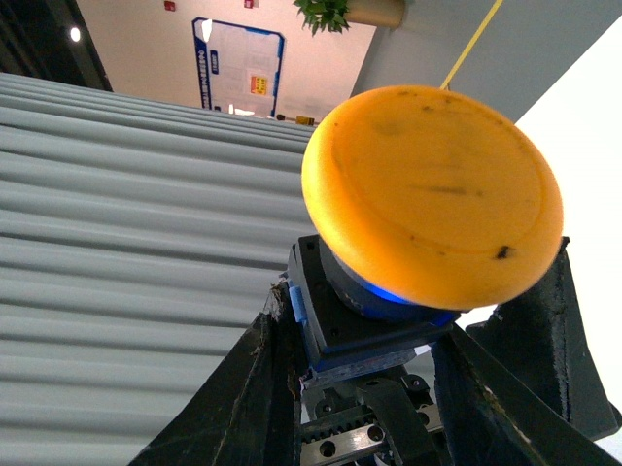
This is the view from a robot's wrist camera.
**Say the depth of the point at (470,387). (in inches) Roughly is fine. Answer in a sentence.**
It's roughly 3 inches from the lens.

**Say the depth of the point at (132,299). (in inches) Roughly is fine. Answer in a sentence.**
It's roughly 45 inches from the lens.

**Say the depth of the point at (294,283). (in inches) Roughly is fine. Answer in a sentence.**
It's roughly 4 inches from the lens.

**Say the depth of the point at (73,258). (in inches) Roughly is fine. Answer in a sentence.**
It's roughly 46 inches from the lens.

**Say the depth of the point at (26,181). (in inches) Roughly is fine. Answer in a sentence.**
It's roughly 51 inches from the lens.

**Say the depth of the point at (141,265). (in inches) Roughly is fine. Answer in a sentence.**
It's roughly 47 inches from the lens.

**Quick sanity check: the point at (534,227) more than 1 inch out from the camera? True or false?**
True.

